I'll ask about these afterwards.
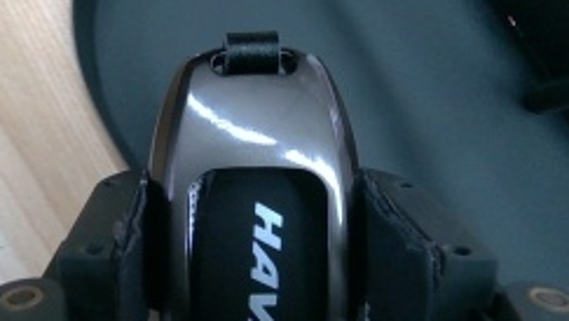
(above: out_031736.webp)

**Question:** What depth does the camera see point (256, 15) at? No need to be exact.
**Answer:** 200 mm

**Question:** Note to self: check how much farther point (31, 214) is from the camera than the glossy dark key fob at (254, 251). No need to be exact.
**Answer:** 93 mm

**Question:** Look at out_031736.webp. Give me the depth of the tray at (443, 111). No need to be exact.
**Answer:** 206 mm

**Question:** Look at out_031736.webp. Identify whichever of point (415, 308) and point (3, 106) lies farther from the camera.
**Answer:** Point (3, 106)

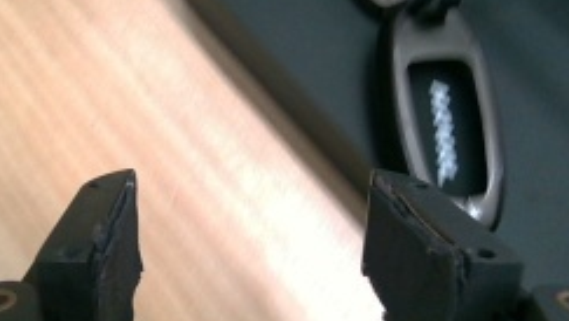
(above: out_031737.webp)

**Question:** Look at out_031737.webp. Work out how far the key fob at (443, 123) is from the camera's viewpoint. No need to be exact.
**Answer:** 196 mm

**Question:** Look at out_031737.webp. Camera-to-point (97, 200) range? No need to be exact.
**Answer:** 85 mm

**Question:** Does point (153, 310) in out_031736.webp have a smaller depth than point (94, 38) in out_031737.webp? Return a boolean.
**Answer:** True

